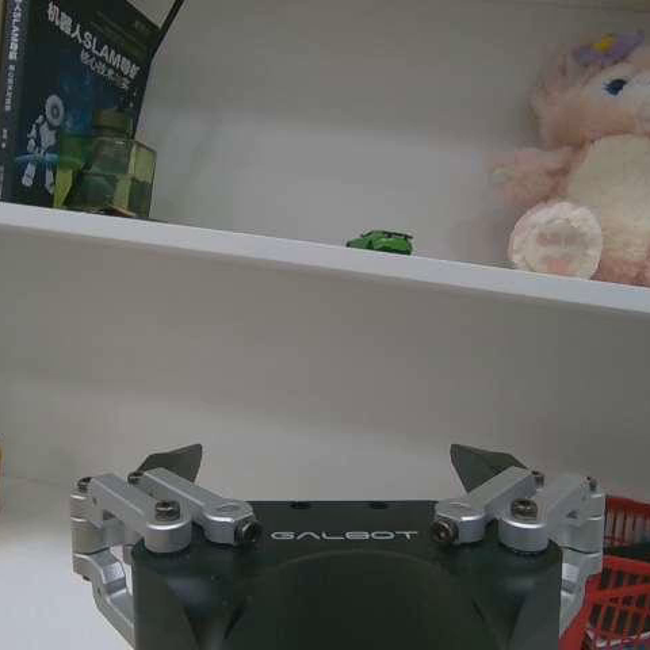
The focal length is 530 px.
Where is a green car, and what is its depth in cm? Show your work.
Pixel: (383, 237)
Endpoints: (357, 237), (411, 245)
Apparent size = √((411 - 357)² + (245 - 237)²) = 55 px
Actual size ≈ 5.0 cm
Distance = focal length · actual size / apparent size = 530 · 5.0 / 55 = 48.2 cm
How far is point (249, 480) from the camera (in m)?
0.68
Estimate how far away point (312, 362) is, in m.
0.66
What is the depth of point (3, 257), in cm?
69.7
